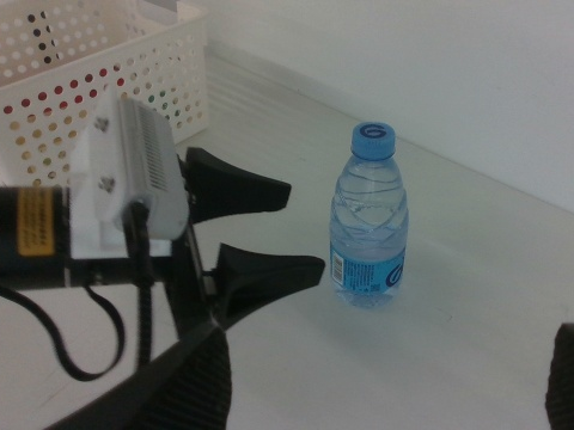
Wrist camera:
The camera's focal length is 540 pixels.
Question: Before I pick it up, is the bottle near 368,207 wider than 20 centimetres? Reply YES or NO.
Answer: NO

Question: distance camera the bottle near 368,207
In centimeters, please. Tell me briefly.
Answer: 40.8 centimetres, roughly.

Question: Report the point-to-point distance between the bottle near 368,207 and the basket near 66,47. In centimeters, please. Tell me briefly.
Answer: My estimate is 48.6 centimetres.

